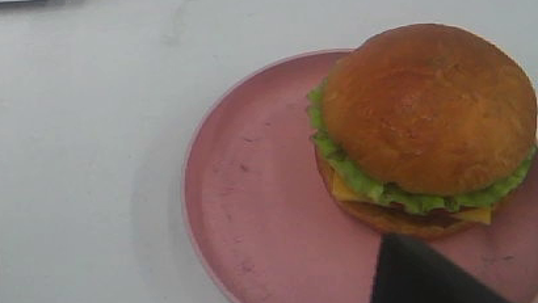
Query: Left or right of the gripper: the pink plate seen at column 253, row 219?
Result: Right
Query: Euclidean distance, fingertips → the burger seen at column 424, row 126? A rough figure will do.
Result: 9 inches
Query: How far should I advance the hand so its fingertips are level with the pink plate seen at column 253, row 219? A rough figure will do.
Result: 10 inches
